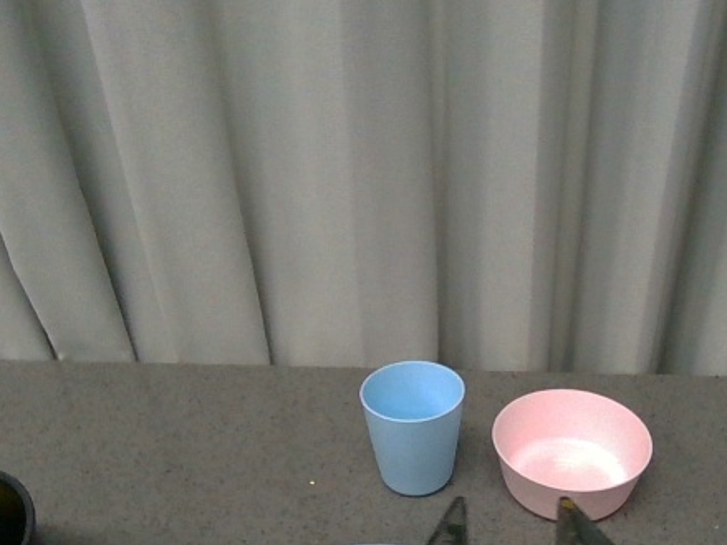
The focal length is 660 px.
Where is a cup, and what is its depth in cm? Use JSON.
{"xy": [411, 398], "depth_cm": 52.7}
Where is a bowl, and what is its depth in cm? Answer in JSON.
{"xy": [565, 441], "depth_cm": 55.3}
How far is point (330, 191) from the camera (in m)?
0.568
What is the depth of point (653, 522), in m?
0.483
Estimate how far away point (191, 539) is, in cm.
47.7
